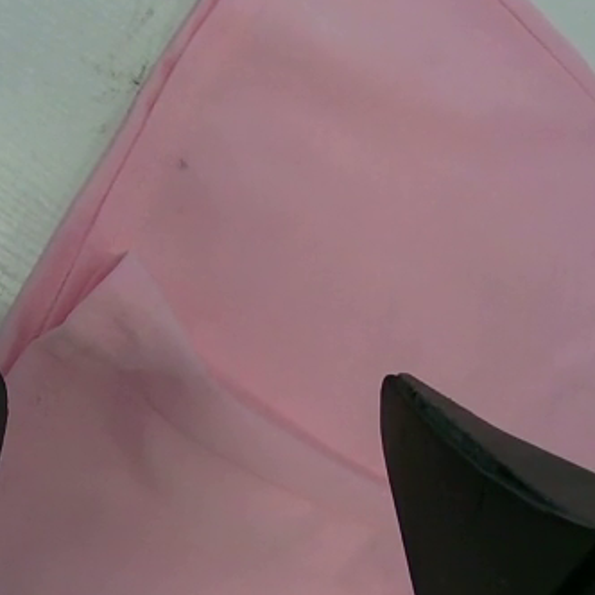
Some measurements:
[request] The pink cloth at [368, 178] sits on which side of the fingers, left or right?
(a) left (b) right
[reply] b
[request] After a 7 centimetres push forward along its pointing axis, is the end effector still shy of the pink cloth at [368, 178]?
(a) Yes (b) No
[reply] a
